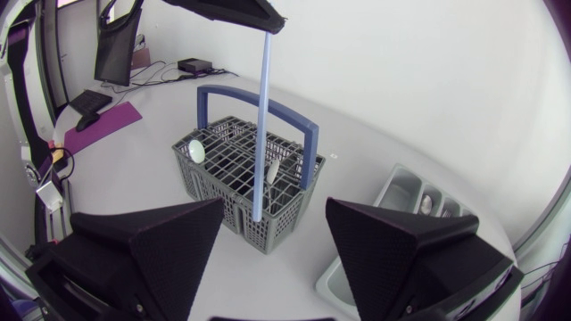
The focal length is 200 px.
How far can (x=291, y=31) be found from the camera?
2.388 feet

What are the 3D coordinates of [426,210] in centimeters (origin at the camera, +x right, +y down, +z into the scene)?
(34.7, 14.1, 36.2)

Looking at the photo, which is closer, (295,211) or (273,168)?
(273,168)

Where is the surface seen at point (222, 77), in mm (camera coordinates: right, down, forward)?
(-292, -390, 1007)

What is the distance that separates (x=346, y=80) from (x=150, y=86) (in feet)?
3.067

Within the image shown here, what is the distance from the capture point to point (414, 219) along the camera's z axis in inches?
2.15

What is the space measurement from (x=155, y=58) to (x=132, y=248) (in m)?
2.303

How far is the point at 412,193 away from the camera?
405mm

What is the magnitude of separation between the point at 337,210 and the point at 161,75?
1.267 metres

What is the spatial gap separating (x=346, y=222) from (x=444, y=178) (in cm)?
65.8

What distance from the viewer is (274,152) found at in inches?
13.08

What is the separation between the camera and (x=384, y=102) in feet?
2.066

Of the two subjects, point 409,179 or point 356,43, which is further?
point 356,43

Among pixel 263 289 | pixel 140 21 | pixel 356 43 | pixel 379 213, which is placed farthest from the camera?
pixel 140 21

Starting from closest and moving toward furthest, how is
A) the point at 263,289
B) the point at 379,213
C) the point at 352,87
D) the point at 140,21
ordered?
the point at 379,213, the point at 263,289, the point at 352,87, the point at 140,21

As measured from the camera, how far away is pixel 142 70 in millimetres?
1115

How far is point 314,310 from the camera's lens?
22.5 centimetres

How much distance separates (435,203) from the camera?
36.2 centimetres

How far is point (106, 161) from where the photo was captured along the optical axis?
0.414 meters

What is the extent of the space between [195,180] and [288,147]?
16.4 cm

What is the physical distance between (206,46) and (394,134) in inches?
45.23

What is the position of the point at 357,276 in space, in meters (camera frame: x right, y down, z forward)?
(0.034, 0.054, 0.070)

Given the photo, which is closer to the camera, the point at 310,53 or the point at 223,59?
the point at 310,53
